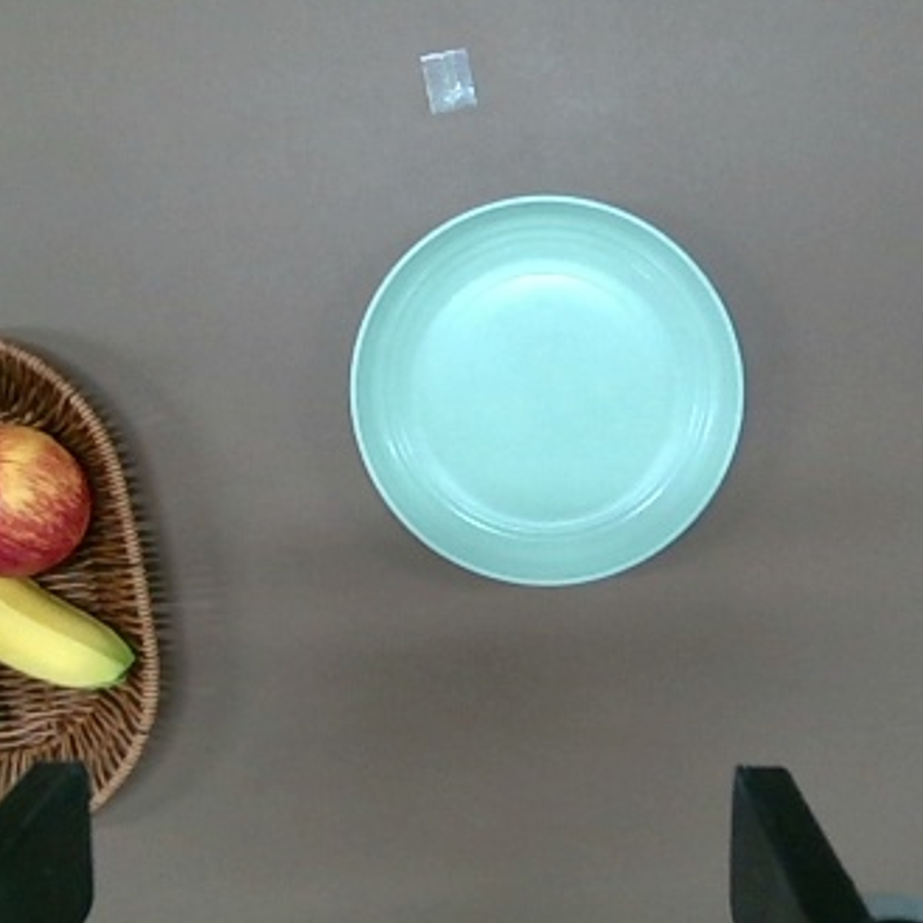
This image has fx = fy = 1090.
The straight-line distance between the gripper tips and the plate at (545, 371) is 410 millimeters.
